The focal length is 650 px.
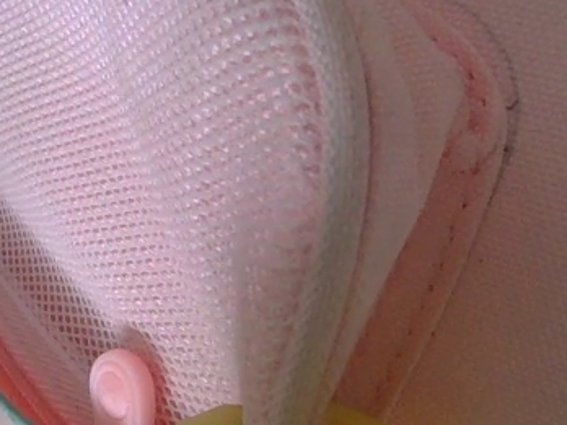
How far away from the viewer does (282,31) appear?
0.248 ft

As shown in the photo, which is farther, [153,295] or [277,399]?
[153,295]

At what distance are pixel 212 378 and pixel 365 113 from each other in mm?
45

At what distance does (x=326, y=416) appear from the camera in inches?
3.25

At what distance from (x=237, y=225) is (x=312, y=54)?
24 millimetres

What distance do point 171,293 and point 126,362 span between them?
0.054 ft

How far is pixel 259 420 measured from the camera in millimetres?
82

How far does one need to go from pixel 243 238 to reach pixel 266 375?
1.7 cm

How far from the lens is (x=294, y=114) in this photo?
0.075 m

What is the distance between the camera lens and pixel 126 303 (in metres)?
0.106

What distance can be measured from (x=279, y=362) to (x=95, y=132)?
0.165ft

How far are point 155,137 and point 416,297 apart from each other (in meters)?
0.051

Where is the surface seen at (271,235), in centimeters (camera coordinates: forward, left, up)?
(7.8, 0.2, -0.3)

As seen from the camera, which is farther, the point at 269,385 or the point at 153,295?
the point at 153,295

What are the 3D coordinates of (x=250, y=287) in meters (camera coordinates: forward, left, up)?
(0.081, 0.004, -0.009)

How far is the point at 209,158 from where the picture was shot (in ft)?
0.282

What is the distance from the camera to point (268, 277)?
79mm

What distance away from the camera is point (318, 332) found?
7.7 centimetres

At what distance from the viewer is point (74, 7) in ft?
0.333

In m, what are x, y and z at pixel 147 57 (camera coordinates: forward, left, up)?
(0.091, 0.020, 0.022)
